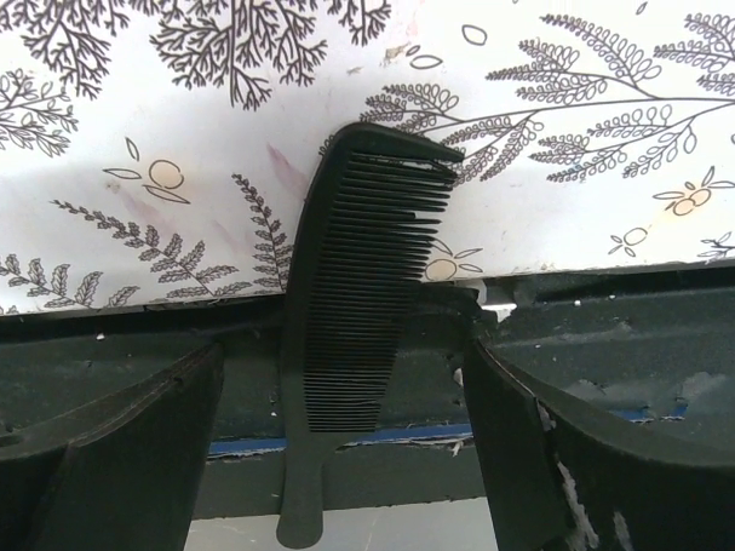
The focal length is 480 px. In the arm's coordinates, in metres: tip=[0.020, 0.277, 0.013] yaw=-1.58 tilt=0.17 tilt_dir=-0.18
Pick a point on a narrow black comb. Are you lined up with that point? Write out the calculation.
Narrow black comb: pixel (365, 236)
Where the gripper would land: (343, 352)
Error right in the picture ≈ 0.006 m
Error up in the picture ≈ 0.044 m
Picture right, in the arm's axes = (cos(yaw), sin(yaw)) = (cos(-1.58), sin(-1.58)) = (-0.009, -1.000)
Picture up, in the arm's axes = (-sin(yaw), cos(yaw)) = (1.000, -0.009)
Move = error right × picture right + error up × picture up = 0.006 × (-0.009, -1.000) + 0.044 × (1.000, -0.009) = (0.044, -0.006) m
New position = tip + move = (0.020, 0.277) + (0.044, -0.006) = (0.064, 0.271) m
Distance to move = √(0.044² + (-0.006)²) = 0.044 m
Lined up (within 0.02 m)? 0.044 ≥ 0.02, so no
